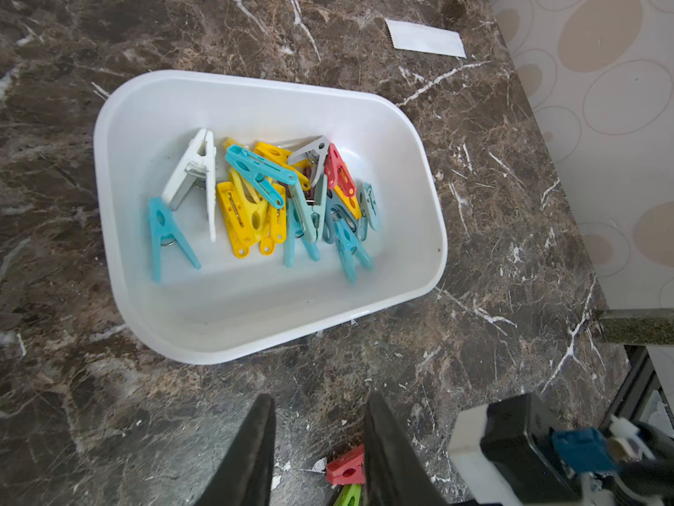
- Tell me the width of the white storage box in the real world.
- 16.2 cm
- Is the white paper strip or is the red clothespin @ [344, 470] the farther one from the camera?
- the white paper strip
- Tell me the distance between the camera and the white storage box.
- 21.7 cm
